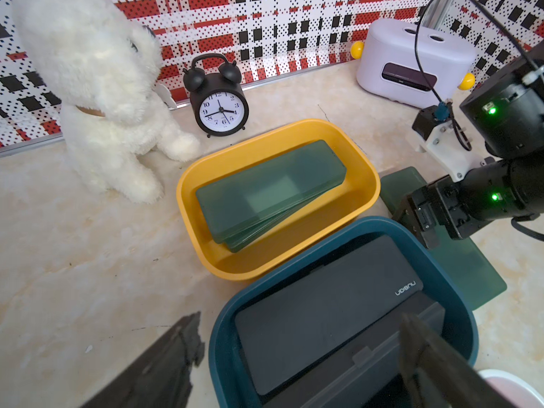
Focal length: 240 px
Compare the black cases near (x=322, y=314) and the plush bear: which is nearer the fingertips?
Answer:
The black cases.
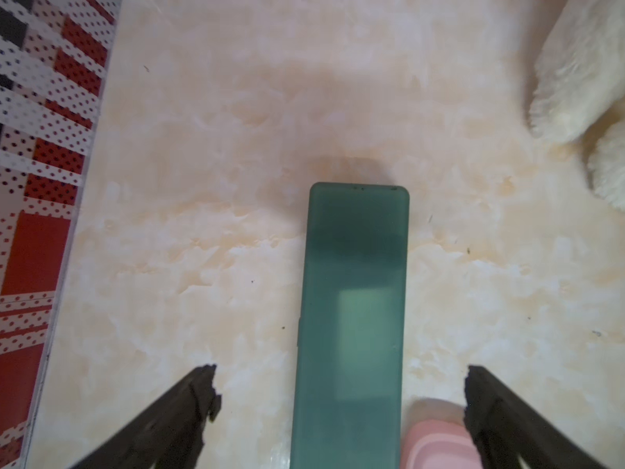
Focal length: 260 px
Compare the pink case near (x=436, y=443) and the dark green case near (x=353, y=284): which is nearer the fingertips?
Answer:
The dark green case.
